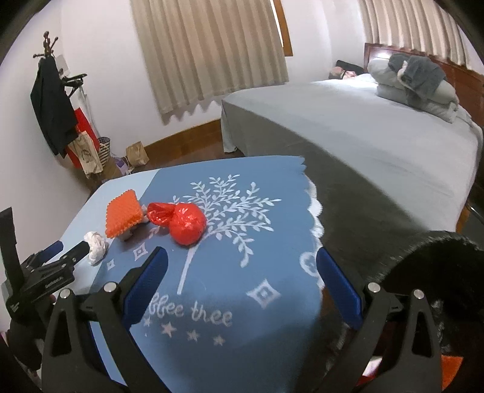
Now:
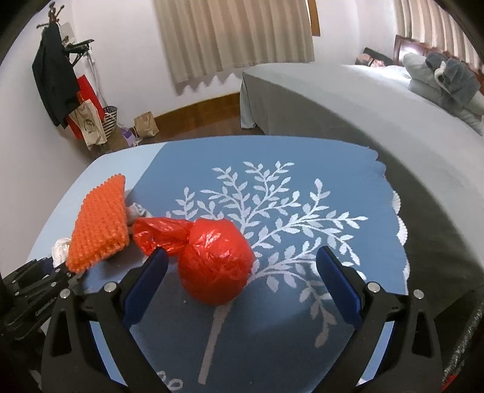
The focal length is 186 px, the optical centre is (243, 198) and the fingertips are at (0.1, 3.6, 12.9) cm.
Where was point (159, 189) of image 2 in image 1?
[157, 198]
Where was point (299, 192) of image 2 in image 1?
[239, 191]
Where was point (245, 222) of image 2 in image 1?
[206, 209]
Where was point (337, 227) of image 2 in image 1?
[259, 206]
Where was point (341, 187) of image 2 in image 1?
[269, 183]
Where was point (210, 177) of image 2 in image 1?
[188, 188]
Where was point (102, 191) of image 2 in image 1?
[120, 199]
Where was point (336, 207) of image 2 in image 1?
[261, 196]
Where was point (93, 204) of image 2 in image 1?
[115, 207]
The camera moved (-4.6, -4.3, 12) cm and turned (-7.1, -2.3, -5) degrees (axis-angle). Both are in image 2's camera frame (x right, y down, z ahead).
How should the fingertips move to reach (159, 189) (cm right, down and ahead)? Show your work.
In image 1: (157, 198)
Lens distortion: small
Corrected for the turn = (157, 198) rotated by (7.1, 2.3, 5) degrees = (166, 168)
Disparity in y = 168 - 189 = -21 px
Pixels from centre = 168 - 198 = -30 px
Depth = (focal length · move down - pixels from centre · move ahead) / disparity = (186 · (-4.3) - (-30) · 12) / (-21) = (-799.8 - (-360)) / (-21) = -439.8 / (-21) = 20.9 cm
Right of the camera ≈ -10.2 cm
Down from the camera ≈ -1.1 cm
Offset = (right, down, depth) - fingertips = (-10.2, -1.1, 20.9) - (0.1, 3.6, 12.9) = (-10.3, -4.7, 8.0) cm
Would closing now pinch that exact spot? no
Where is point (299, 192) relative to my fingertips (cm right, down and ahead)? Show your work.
In image 1: (239, 191)
Lens distortion: small
Corrected for the turn = (239, 191) rotated by (7.1, 2.3, 5) degrees = (248, 168)
Disparity in x = 248 - 299 = -51 px
Pixels from centre = 248 - 243 = 5 px
Depth = (focal length · move right - pixels from centre · move ahead) / disparity = (186 · (-4.6) - 5 · 12) / (-51) = (-855.6 - 60) / (-51) = -915.6 / (-51) = 18.0 cm
Right of the camera ≈ 5.6 cm
Down from the camera ≈ -0.6 cm
Offset = (right, down, depth) - fingertips = (5.6, -0.6, 18.0) - (0.1, 3.6, 12.9) = (5.5, -4.2, 5.1) cm
Would closing now pinch that exact spot? no
